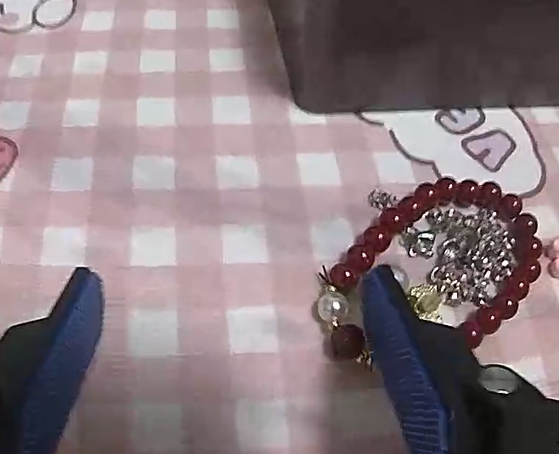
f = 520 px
**Tell me how far into the scene the pink checked cloth near (150, 170) sits, measured from the camera. Roughly is fine. Reply in plain English.**
The distance from the camera to the pink checked cloth near (150, 170) is 0.15 meters.

**Does the camera see the empty grey tin box near (448, 18) from a shorter distance than the spot at pixel (241, 48)? True or false?**
true

**What distance is the spot at pixel (43, 232) from the camera at? Roughly is fine. Reply in plain English.**
The distance between the lens and the spot at pixel (43, 232) is 0.14 meters.

**How far into the scene is the spot at pixel (205, 98), counting from the camera? Roughly is fine. Reply in plain English.**
The z-distance from the camera to the spot at pixel (205, 98) is 0.17 meters.

**Which is nearer to us in this shot, the spot at pixel (126, 27) or the spot at pixel (386, 232)? Reply in plain English.**
Of the spot at pixel (386, 232) and the spot at pixel (126, 27), the one nearer the lens is the spot at pixel (386, 232).

**What depth does the camera see the spot at pixel (244, 311) at? Roughly is fine. Reply in plain English.**
The z-distance from the camera to the spot at pixel (244, 311) is 0.13 meters.

**how far away is the spot at pixel (252, 150) from the camera in this shot
Roughly is fine. Reply in plain English.**
The spot at pixel (252, 150) sits 0.16 meters from the camera.

**Tell me the distance between the empty grey tin box near (448, 18) and the pink checked cloth near (150, 170). Roughly is fine. Reply in plain English.**
The real-world distance between the empty grey tin box near (448, 18) and the pink checked cloth near (150, 170) is approximately 0.10 meters.

